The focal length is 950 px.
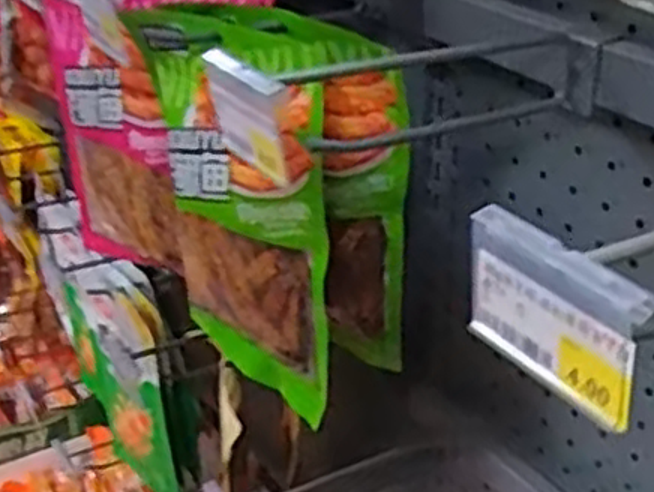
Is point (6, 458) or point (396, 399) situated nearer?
point (396, 399)

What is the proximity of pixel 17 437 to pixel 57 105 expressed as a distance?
2.671 feet

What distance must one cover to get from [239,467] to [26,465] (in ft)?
2.52

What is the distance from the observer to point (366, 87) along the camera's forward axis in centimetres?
58.7

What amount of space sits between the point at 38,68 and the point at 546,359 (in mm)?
783

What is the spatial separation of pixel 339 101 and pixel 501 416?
0.25 meters

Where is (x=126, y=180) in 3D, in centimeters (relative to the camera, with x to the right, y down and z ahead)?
(-15.6, -5.0, 74.0)

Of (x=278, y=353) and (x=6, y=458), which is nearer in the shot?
(x=278, y=353)

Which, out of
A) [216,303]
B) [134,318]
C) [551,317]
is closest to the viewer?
[551,317]

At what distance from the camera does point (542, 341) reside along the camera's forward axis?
0.27 m

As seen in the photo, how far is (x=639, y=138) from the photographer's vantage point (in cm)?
50.1

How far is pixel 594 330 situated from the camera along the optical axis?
0.25 m

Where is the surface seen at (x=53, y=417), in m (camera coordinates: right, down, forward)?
(-0.453, 0.284, 1.552)

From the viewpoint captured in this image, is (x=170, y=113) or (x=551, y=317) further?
(x=170, y=113)

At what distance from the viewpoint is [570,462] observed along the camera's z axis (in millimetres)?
622

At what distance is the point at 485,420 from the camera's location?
677 millimetres

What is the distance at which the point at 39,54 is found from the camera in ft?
3.10

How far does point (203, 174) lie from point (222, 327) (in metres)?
0.17

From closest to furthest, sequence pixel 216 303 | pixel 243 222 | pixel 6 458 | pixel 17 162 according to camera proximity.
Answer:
pixel 243 222
pixel 216 303
pixel 17 162
pixel 6 458

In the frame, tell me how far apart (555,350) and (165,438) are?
706 millimetres

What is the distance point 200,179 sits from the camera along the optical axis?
629 mm

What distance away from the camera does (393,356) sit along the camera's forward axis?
70.4cm

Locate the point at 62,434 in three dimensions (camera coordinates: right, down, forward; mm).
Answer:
(-443, 315, 1568)
